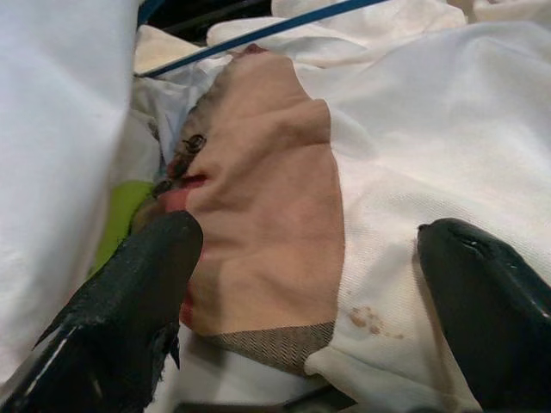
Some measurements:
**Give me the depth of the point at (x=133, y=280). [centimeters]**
It's about 6.5 centimeters away.

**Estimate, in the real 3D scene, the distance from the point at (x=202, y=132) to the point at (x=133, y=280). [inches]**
roughly 4.3 inches

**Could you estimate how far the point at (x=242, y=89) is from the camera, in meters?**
It's roughly 0.171 meters from the lens.

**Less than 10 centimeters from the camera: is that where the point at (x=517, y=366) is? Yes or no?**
Yes.

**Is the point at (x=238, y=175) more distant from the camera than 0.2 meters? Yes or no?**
No.

